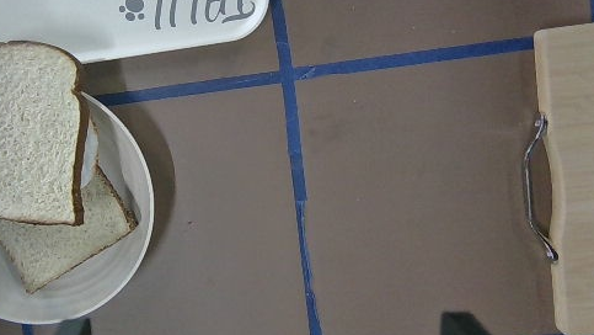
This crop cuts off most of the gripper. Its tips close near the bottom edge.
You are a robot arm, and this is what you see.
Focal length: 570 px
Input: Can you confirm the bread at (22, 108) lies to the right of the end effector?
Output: no
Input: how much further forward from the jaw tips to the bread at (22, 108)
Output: about 27.3 centimeters
